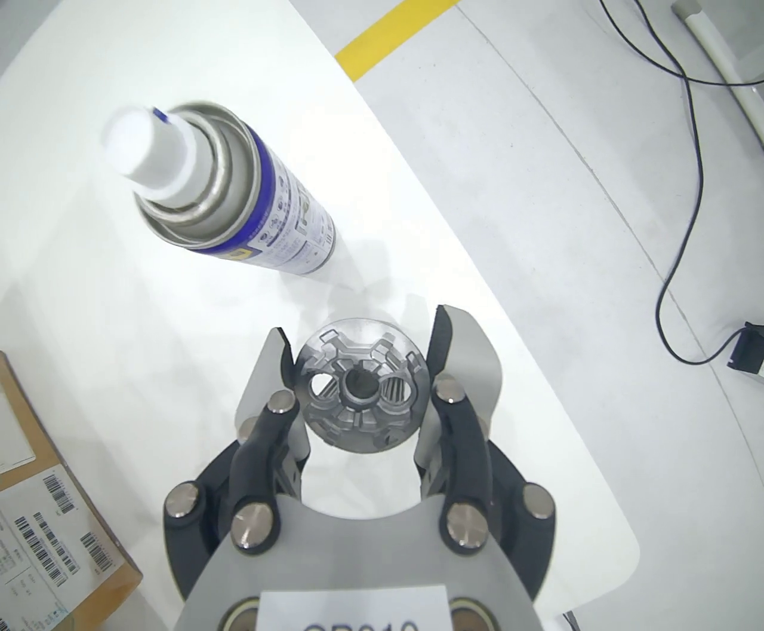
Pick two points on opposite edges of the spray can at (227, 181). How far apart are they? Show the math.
Physical size ~ 4.3 cm
Edge pixels: (163, 240), (267, 146)
Apparent size = sqrt((267 - 163)**2 + (240 - 146)**2) = 140 px
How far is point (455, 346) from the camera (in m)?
0.093
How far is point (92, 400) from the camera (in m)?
0.211
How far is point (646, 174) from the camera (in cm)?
66.3
